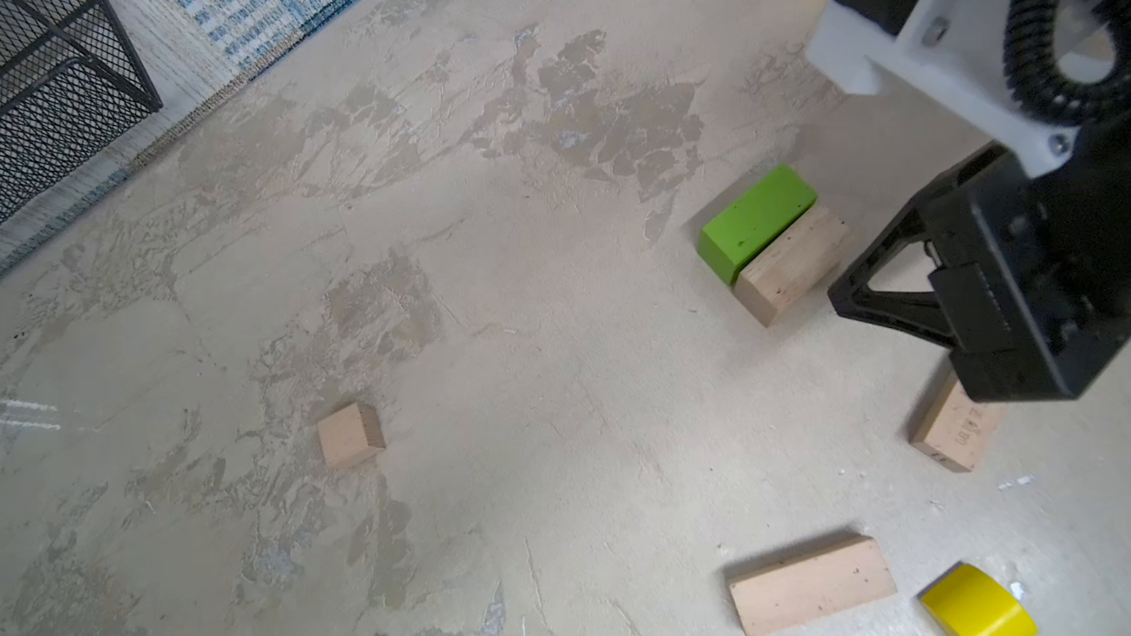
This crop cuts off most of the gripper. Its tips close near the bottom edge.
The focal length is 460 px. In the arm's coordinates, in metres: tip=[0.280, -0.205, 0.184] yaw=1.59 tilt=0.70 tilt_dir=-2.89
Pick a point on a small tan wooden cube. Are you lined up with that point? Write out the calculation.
Small tan wooden cube: pixel (351, 433)
Going straight down, the gripper lands at: (636, 524)
Offset right in the picture: about -0.172 m
Offset up in the picture: about 0.050 m
Picture right, in the arm's axes = (cos(yaw), sin(yaw)) = (cos(1.59), sin(1.59)) = (-0.019, 1.000)
Picture up, in the arm's axes = (-sin(yaw), cos(yaw)) = (-1.000, -0.019)
Move = offset right * picture right + offset up * picture up = -0.172 * (-0.019, 1.000) + 0.050 * (-1.000, -0.019) = (-0.047, -0.173) m
New position = tip + move = (0.280, -0.205) + (-0.047, -0.173) = (0.233, -0.378) m
Distance to move = sqrt((-0.047)^2 + (-0.173)^2) = 0.179 m
Lined up (within 0.02 m)? 0.179 >= 0.02, so no
